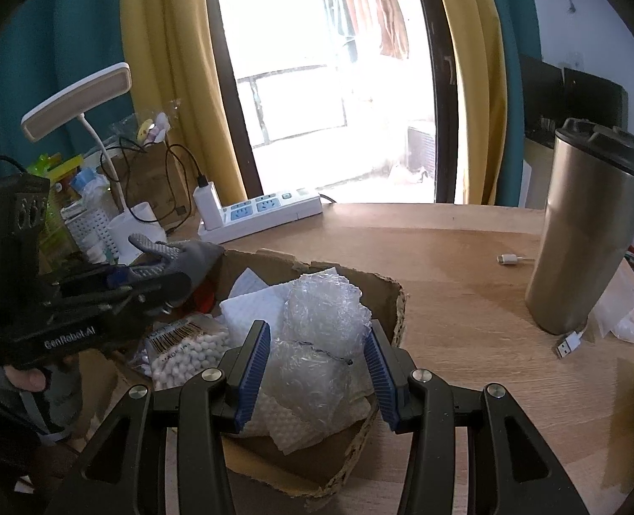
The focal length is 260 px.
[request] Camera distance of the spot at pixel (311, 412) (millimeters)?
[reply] 102 mm
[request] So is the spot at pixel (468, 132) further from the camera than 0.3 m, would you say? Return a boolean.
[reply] true
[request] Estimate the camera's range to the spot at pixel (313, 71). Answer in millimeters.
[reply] 1278 mm
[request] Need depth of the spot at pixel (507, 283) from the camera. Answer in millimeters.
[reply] 206 mm
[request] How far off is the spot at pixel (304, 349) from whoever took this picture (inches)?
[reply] 4.4 in
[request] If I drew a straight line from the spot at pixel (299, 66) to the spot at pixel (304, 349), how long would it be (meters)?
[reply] 1.688 m
